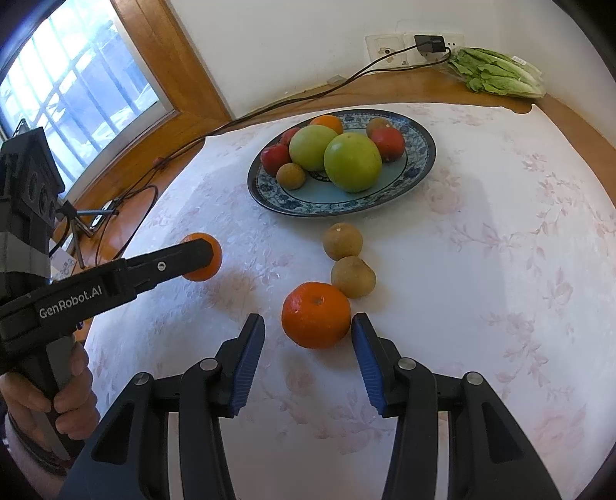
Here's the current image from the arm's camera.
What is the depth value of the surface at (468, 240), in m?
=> ~0.133 metres.
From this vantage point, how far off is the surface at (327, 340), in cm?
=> ~11.1 centimetres.
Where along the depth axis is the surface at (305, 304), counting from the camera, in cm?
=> ~11.3 centimetres.
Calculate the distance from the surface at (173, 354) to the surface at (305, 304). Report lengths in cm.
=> ~12.2 centimetres.
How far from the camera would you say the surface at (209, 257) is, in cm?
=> ~14.5 centimetres.
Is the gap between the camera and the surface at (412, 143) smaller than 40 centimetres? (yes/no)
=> Yes.
